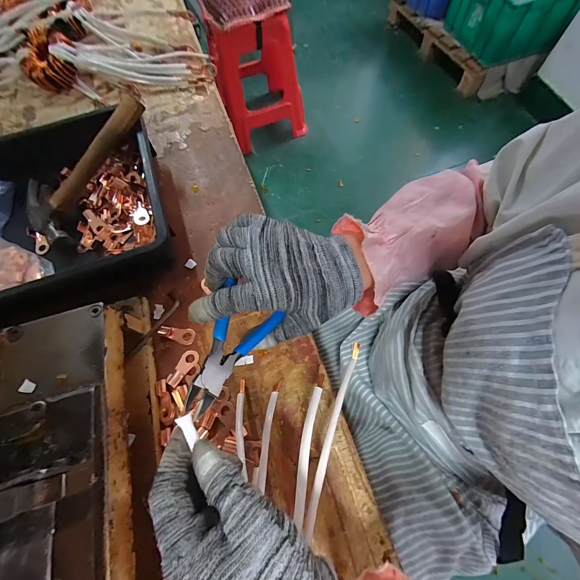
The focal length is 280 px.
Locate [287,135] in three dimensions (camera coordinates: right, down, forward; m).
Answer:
(-0.012, -0.738, 1.325)

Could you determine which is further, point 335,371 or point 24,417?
point 335,371

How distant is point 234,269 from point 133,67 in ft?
1.742

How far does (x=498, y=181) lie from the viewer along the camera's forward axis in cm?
25.8

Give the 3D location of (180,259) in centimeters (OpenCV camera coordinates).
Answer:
(-14.0, -3.9, 35.5)

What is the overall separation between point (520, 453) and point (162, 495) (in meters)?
0.240

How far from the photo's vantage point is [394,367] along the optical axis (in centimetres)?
36.9

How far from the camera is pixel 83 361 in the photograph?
23.2cm

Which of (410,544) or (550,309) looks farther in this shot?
(410,544)

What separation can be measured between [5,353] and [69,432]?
0.106 metres

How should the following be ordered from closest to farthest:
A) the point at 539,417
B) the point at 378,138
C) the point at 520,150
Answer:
the point at 539,417, the point at 520,150, the point at 378,138

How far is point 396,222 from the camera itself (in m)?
0.256

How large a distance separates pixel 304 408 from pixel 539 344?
0.669ft

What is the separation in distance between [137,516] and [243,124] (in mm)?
1370

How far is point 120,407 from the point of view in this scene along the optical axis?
0.777 feet

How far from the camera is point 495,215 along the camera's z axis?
263 millimetres

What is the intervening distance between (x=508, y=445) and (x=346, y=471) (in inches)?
5.37

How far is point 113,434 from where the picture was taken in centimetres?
21.9

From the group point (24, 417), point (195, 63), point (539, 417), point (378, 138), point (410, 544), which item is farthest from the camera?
point (378, 138)

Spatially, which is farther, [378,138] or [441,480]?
[378,138]

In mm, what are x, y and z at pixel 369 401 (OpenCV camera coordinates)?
(118, 165, 410)

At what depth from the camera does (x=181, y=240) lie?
0.366 m

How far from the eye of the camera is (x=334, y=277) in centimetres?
22.3
